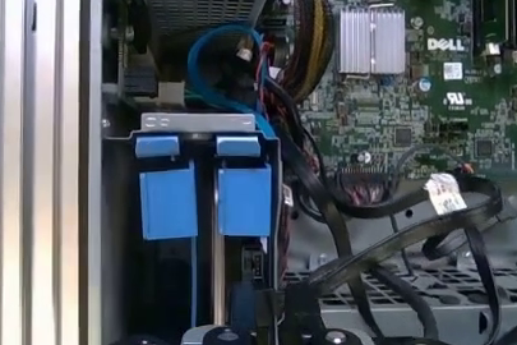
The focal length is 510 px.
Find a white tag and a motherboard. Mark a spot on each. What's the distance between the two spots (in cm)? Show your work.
White tag: pixel (442, 188), depth: about 22.6 cm
Motherboard: pixel (513, 76), depth: about 34.5 cm
Gap across the image: about 12.1 cm
Depth gap = 34.5 - 22.6 = 11.9 cm
Distance = sqrt(gap across the image^2 + depth gap^2) = sqrt(12.1^2 + 11.9^2) = 17.0 cm
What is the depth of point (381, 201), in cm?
33.3
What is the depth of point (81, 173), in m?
0.180
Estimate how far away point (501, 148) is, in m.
0.345
